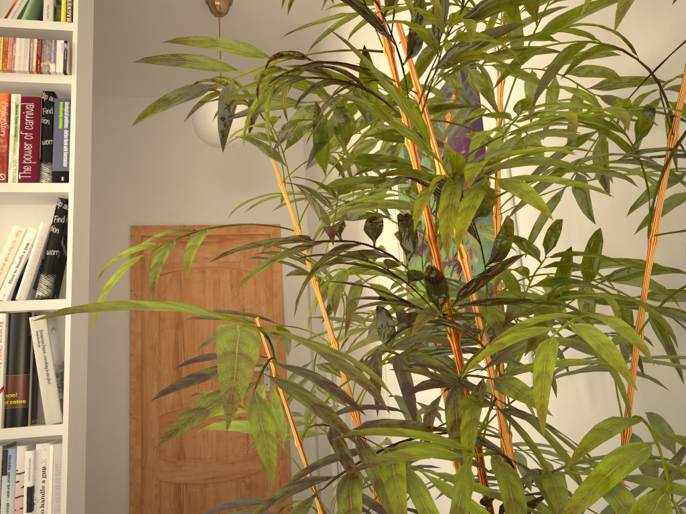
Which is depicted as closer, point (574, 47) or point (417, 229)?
point (574, 47)

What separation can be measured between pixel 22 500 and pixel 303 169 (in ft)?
9.03

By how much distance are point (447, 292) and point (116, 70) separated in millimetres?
3499

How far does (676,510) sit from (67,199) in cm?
184

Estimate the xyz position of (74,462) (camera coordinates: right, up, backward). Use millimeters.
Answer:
(-788, -615, -1741)

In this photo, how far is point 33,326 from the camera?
1.72 metres

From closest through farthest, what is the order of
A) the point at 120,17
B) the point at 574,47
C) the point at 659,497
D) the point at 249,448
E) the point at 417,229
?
the point at 659,497, the point at 574,47, the point at 417,229, the point at 120,17, the point at 249,448

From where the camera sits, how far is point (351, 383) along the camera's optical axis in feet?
9.69

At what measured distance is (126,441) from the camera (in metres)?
3.45

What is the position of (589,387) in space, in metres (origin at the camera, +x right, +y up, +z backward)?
(0.43, -0.23, -1.03)

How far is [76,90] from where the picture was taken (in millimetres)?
1883

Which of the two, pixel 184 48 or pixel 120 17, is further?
pixel 184 48

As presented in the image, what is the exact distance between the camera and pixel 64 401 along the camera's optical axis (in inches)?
66.6

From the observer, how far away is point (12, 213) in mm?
1891

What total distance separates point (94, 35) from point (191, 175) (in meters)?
1.00

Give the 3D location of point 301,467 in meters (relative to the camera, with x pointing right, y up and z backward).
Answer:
(-0.25, -1.31, -3.63)

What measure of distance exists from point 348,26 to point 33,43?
4.47ft

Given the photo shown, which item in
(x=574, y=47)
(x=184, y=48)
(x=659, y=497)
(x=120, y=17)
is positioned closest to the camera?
(x=659, y=497)

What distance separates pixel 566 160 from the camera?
3.55 ft

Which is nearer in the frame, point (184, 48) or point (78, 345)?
point (78, 345)

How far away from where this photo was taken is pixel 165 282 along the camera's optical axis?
3.69 metres

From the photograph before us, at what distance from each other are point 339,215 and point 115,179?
10.6ft

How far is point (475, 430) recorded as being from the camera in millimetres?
437
